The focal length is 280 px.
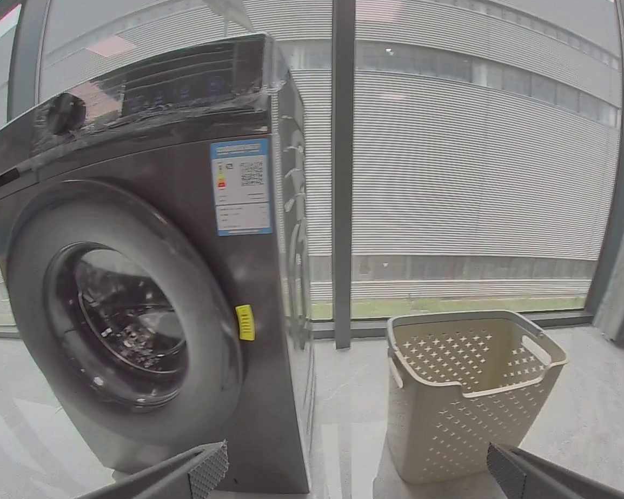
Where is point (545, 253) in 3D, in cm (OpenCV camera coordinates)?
(110.9, -3.0, 108.2)

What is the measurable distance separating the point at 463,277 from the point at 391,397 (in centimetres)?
80.7

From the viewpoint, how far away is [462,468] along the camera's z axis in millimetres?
459

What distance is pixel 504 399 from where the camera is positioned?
0.40m

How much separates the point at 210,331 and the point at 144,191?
20.9 centimetres

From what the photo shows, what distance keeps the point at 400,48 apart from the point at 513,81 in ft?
1.58

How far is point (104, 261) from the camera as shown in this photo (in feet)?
1.27

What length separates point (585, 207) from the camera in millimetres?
997

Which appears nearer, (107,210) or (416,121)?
(107,210)

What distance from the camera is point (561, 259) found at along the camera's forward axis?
1.08 metres

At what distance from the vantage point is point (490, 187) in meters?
1.02

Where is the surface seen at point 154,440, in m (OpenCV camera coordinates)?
(-0.345, 0.378, 0.464)

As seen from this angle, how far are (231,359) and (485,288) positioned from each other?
1.21 metres

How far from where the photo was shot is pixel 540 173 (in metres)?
0.99

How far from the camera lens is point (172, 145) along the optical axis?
1.047 feet

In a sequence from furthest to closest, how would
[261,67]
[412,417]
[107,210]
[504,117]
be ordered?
[504,117]
[412,417]
[107,210]
[261,67]

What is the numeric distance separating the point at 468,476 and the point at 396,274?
80.9cm

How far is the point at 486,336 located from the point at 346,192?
2.060 ft

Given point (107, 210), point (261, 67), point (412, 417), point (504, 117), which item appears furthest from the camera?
point (504, 117)

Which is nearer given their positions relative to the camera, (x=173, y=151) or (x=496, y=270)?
(x=173, y=151)

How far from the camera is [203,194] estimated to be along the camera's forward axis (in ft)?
1.09

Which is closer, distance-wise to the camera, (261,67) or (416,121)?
(261,67)

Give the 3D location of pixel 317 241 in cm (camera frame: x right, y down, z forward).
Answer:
(2.1, -3.0, 109.6)
